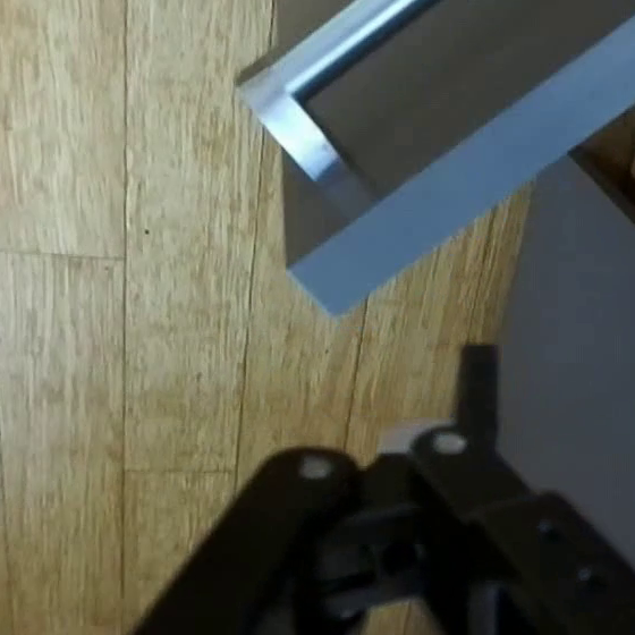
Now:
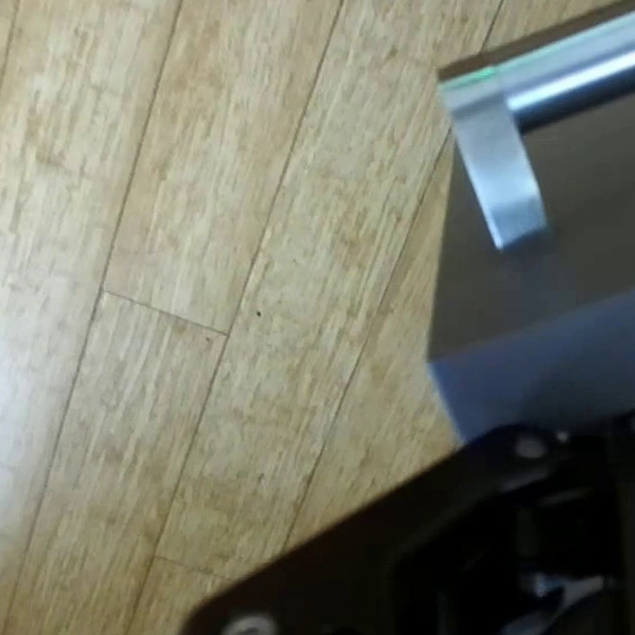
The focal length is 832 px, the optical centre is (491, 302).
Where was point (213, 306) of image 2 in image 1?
[101, 236]
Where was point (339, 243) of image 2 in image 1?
[201, 146]
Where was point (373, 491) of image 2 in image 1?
[305, 361]
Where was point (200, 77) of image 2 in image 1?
[9, 21]
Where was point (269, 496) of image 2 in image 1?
[212, 390]
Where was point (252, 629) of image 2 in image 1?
on the gripper
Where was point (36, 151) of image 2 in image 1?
out of view
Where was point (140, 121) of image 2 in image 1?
out of view
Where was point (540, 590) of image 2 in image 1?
on the gripper
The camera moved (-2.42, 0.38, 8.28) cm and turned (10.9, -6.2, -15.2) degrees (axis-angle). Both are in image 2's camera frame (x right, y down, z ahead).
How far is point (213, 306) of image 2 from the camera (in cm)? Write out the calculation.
Same point in image 1: (101, 236)
Lens distortion: small
Without the rotation = (101, 236) rotated by (-10.9, 6.2, 15.2) degrees = (216, 309)
Parallax in x = 216 − 213 = 3 px, too small to triangulate
Depth ≈ 87.5 cm
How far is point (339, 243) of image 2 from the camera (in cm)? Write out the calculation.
Same point in image 1: (201, 146)
Lens distortion: small
Without the rotation = (201, 146) rotated by (-10.9, 6.2, 15.2) degrees = (331, 252)
Parallax in y = 252 − 243 = 9 px, too small to triangulate
Depth ≈ 85.2 cm
